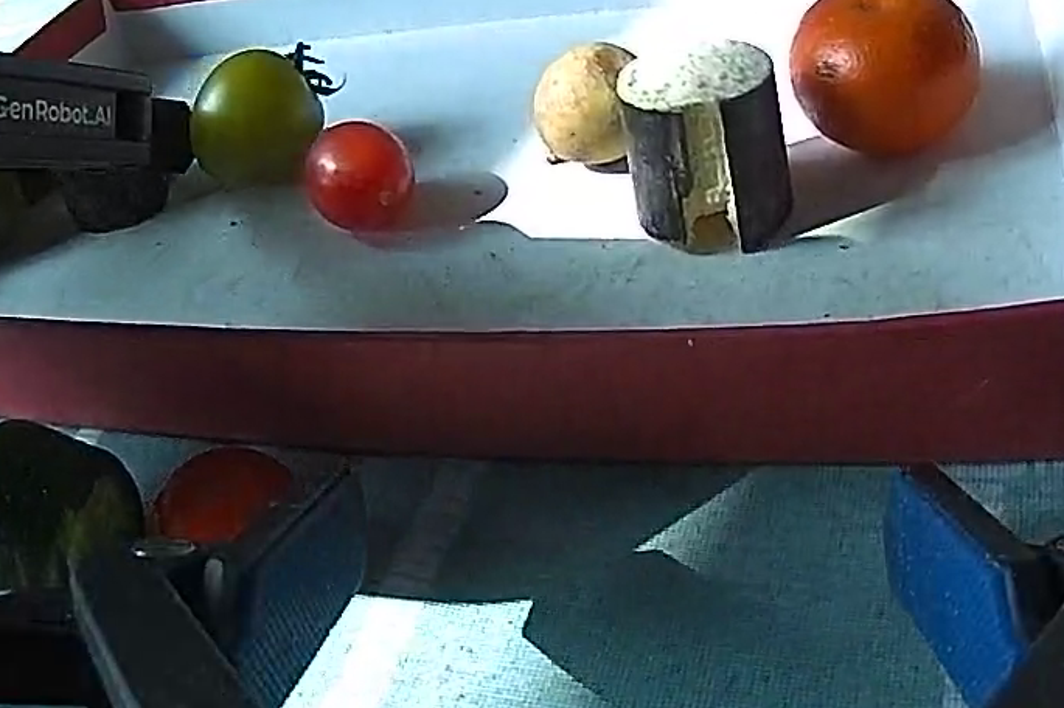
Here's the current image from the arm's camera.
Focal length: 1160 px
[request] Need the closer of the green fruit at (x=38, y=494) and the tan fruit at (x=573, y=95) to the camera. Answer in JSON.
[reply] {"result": "green fruit"}
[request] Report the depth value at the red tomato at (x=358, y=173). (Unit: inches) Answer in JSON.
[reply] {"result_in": 10.3}
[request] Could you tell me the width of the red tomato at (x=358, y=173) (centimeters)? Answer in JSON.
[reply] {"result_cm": 2.5}
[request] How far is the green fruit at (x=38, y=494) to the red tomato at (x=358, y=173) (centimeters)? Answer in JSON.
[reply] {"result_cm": 11.1}
